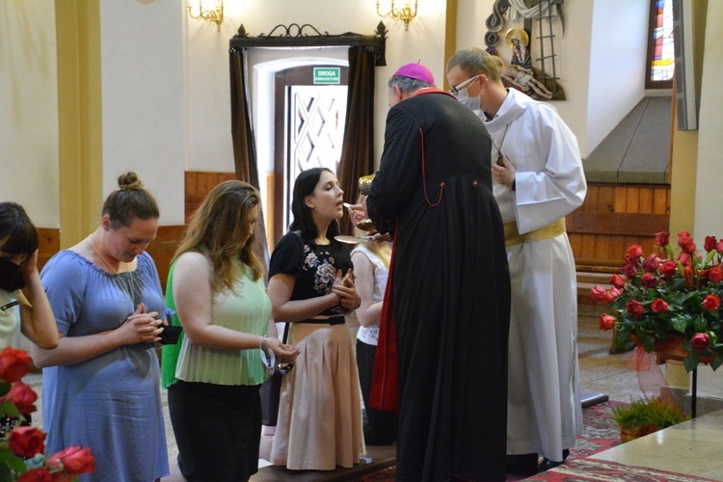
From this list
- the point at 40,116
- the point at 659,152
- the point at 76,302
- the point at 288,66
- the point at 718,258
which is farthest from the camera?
the point at 288,66

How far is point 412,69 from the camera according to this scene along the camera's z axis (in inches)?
139

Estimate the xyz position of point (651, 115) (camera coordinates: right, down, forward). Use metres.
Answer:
(3.21, -1.40, 10.19)

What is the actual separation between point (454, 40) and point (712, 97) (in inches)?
239

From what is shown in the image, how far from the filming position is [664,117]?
1005 centimetres

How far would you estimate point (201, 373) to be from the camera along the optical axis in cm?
308

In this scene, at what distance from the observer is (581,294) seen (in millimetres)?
9102

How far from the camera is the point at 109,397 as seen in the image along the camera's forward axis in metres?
2.79

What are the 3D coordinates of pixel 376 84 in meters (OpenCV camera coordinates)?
(0.18, -1.88, 11.00)

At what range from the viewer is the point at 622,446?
11.8 ft

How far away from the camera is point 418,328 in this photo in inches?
128

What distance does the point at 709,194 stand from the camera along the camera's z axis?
4.68 m

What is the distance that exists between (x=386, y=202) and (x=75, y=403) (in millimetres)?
1246

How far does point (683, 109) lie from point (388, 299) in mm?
2431

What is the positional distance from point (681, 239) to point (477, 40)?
6824 mm

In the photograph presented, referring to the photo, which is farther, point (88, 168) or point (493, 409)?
point (88, 168)

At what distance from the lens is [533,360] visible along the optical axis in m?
3.72

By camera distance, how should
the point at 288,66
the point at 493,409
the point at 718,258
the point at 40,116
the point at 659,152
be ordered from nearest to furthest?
the point at 493,409 < the point at 718,258 < the point at 40,116 < the point at 659,152 < the point at 288,66

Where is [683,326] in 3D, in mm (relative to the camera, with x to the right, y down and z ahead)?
(1321, 349, 3762)

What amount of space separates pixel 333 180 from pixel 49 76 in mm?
3110

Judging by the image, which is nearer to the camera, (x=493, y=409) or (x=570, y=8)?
(x=493, y=409)

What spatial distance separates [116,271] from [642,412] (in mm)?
2604

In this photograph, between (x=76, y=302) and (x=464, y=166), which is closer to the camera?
(x=76, y=302)
